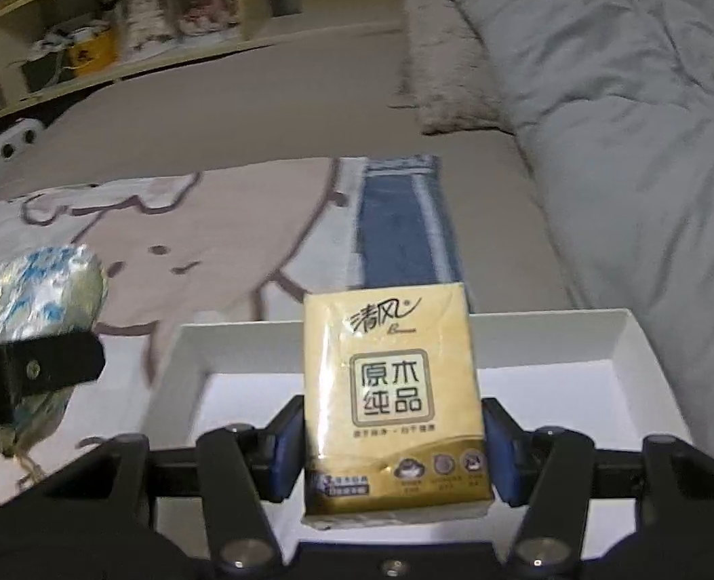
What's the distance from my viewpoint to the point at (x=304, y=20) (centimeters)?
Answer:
Roughly 109 centimeters from the viewpoint.
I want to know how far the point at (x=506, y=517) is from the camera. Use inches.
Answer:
Roughly 10 inches.
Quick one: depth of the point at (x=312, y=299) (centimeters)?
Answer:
I'd say 15 centimeters.
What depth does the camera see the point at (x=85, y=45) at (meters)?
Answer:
That's 1.04 meters.
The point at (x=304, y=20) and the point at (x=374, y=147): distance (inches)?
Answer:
I get 26 inches.
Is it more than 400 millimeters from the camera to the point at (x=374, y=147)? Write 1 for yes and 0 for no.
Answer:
1
